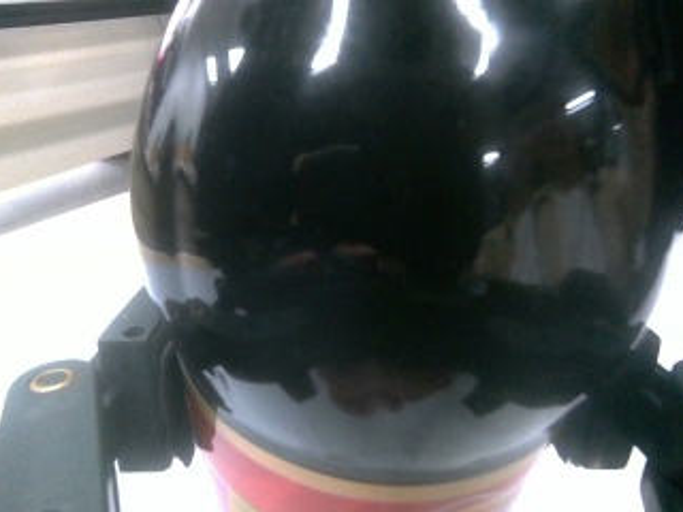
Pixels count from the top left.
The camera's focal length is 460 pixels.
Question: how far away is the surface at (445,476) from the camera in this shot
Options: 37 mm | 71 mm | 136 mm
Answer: 71 mm

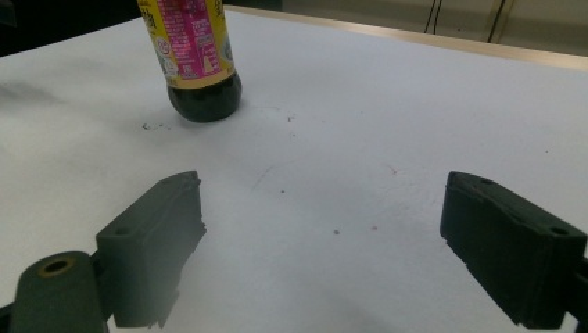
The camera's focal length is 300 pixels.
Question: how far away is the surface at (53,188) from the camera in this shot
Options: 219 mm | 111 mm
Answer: 219 mm

